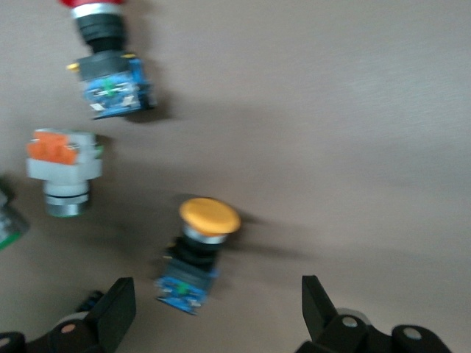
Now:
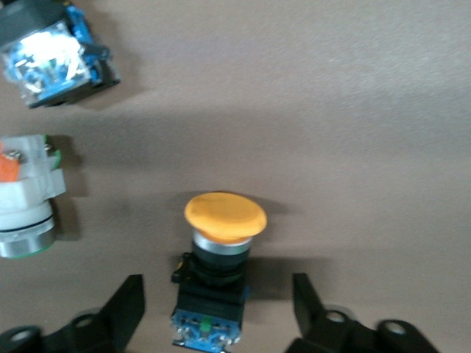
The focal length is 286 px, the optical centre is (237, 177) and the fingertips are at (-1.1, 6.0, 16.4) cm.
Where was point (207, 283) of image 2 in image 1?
[188, 260]
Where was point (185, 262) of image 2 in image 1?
[174, 243]
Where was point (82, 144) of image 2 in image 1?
[120, 145]
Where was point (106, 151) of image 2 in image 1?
[135, 154]
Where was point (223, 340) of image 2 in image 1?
[193, 302]
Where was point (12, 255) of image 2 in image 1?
[55, 214]
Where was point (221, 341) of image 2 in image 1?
[192, 303]
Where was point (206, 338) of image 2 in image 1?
[181, 299]
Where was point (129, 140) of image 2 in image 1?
[153, 149]
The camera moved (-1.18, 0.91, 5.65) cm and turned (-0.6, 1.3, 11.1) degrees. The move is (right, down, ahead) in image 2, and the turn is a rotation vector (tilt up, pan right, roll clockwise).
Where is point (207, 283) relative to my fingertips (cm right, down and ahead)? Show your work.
Match in image 1: (188, 260)
Lens distortion: small, but there's too little parallax to triangulate reliably
Depth ≈ 14.0 cm
Right of the camera = (x - centre x) * depth / focal length = (207 - 237) * 14.0 / 286 = -1.5 cm
Down from the camera = (y - centre y) * depth / focal length = (283 - 177) * 14.0 / 286 = 5.2 cm
Offset = (right, down, depth) - fingertips = (-1.5, 5.2, 14.0) - (-1.1, 6.0, 16.4) = (-0.4, -0.8, -2.4) cm
Would closing now pinch that exact spot? maybe
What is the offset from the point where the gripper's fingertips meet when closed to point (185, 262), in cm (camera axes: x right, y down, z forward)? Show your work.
Match in image 1: (174, 243)
Lens distortion: small, but there's too little parallax to triangulate reliably
Depth ≈ 15.0 cm
Right of the camera = (x - centre x) * depth / focal length = (185 - 237) * 15.0 / 286 = -2.7 cm
Down from the camera = (y - centre y) * depth / focal length = (262 - 177) * 15.0 / 286 = 4.5 cm
Offset = (right, down, depth) - fingertips = (-2.7, 4.5, 15.0) - (-1.1, 6.0, 16.4) = (-1.6, -1.5, -1.4) cm
Would closing now pinch that exact spot? maybe
